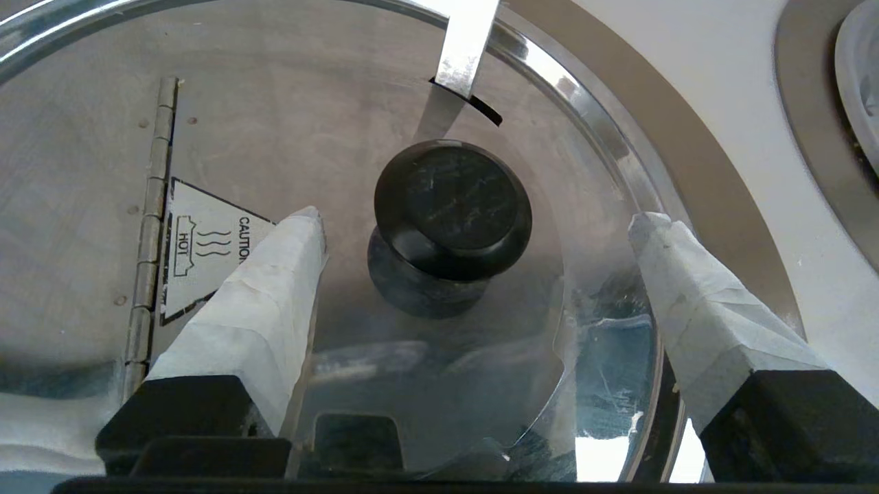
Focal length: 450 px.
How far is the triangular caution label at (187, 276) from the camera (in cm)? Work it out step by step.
True size ≈ 4.6 cm
Edges: (165, 324), (223, 200)
Size in the image = √((223 - 165)² + (324 - 200)²) = 137 px
Depth = focal length × true size / size in the image = 450 × 4.6 / 137 = 15.1 cm
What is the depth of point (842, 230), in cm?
19.8
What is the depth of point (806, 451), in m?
0.071
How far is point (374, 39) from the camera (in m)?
0.190
